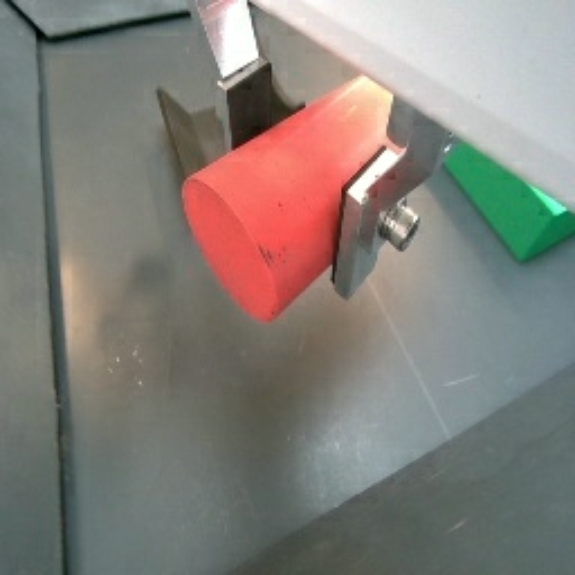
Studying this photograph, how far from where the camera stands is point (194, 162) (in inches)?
12.73

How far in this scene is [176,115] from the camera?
0.35 m

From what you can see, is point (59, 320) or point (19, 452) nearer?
point (19, 452)

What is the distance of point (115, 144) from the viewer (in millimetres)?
365

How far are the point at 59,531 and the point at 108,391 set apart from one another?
7.0cm

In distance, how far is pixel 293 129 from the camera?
0.14 metres

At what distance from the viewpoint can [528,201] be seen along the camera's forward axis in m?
0.30

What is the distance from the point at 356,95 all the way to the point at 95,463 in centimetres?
23.1

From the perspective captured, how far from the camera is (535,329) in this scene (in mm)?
291

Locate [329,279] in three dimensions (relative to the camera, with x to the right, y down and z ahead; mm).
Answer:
(41, -5, 303)

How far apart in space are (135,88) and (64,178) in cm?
12.3

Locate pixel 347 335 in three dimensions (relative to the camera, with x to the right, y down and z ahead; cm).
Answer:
(5.3, 2.9, 28.0)

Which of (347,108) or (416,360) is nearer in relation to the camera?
(347,108)

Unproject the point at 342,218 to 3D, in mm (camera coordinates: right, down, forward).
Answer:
(21, -17, 119)

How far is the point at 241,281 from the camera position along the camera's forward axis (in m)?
0.13

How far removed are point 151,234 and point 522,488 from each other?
0.994 feet

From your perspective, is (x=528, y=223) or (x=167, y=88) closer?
(x=528, y=223)

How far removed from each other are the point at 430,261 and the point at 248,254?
248 mm

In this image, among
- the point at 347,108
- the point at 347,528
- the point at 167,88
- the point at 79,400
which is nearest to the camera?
the point at 347,108

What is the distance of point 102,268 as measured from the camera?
297mm

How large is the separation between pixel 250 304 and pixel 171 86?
1.158 ft

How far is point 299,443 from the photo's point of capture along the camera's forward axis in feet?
0.79

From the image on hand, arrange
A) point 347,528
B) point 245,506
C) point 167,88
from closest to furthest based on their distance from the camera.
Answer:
point 347,528
point 245,506
point 167,88
